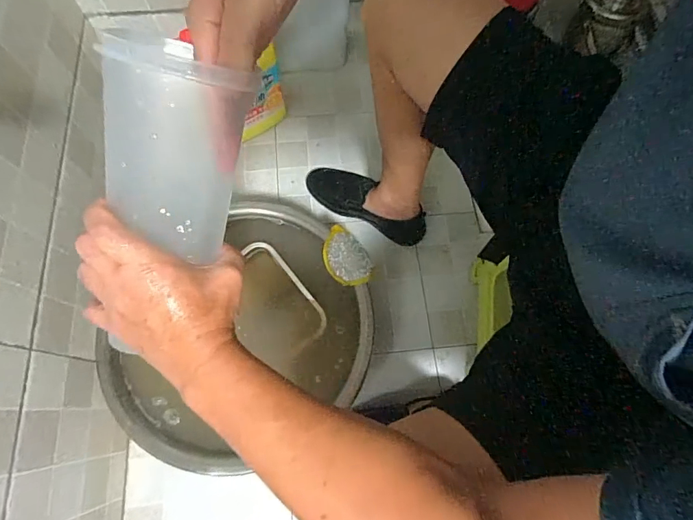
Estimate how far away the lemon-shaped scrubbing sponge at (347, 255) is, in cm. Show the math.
Endpoints: (344, 227), (344, 285)
Physical size ~ 10.8 cm
Size in pixels = 285 - 227 = 58 px
Focal length ~ 410 px
Depth = focal length * physical size / size in pixels = 410 * 10.8 / 58 = 76.3 cm
